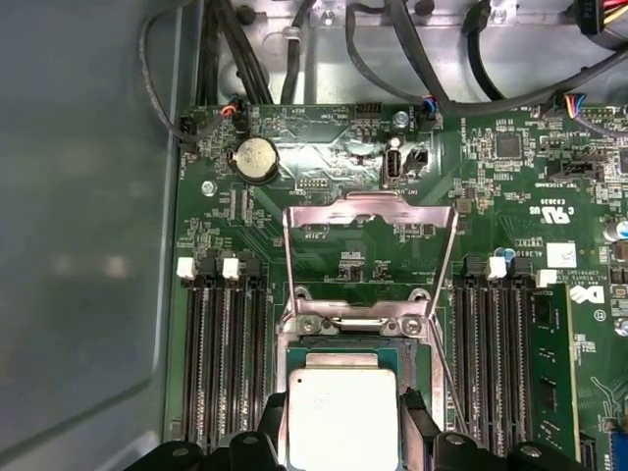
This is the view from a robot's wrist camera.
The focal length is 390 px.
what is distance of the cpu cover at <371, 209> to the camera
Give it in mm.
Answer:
Somewhere near 136 millimetres.
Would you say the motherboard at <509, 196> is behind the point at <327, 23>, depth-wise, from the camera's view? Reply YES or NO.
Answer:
NO.
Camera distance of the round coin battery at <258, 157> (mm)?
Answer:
Looks like 187 millimetres.
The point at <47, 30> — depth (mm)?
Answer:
Maybe 109 millimetres.
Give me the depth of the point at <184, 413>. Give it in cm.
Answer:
17.9 centimetres or so.
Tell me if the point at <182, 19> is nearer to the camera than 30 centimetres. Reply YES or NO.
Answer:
YES.
